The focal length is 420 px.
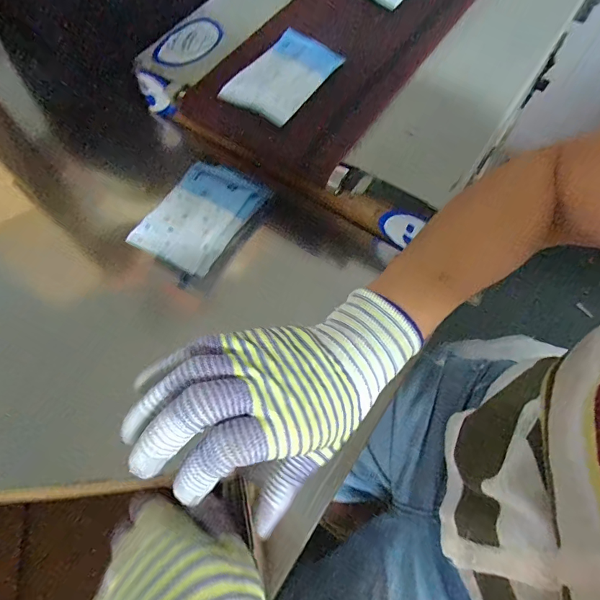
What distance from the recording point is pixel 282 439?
0.205 meters

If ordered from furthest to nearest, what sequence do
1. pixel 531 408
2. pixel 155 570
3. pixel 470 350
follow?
pixel 470 350 > pixel 531 408 > pixel 155 570

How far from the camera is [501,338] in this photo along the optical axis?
0.647 meters

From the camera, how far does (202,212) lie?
455 mm

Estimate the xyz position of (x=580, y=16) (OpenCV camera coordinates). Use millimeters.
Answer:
(621, -629, 935)

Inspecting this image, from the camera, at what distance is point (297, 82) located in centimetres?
46.2

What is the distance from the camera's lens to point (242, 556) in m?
0.206

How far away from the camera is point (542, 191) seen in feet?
0.984

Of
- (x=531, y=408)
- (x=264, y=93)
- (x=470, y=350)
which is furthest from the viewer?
(x=470, y=350)

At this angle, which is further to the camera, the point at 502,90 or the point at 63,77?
the point at 502,90

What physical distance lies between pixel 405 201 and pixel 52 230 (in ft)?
1.443

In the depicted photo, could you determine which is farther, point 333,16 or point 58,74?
point 58,74

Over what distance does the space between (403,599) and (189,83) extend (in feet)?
2.026

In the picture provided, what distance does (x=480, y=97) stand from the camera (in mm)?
1548

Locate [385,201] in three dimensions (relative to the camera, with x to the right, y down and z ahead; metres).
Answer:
(0.092, -0.107, 0.453)

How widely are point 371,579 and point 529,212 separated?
43.8 cm

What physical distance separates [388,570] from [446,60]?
150.4 cm

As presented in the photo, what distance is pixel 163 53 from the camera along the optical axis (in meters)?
0.505

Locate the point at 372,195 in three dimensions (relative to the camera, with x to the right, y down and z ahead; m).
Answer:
(0.079, -0.113, 0.453)

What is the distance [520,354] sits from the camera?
0.633 m

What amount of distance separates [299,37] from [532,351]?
54.0 cm

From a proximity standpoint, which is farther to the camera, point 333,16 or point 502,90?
point 502,90

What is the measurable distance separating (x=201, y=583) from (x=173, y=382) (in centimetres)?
8.9
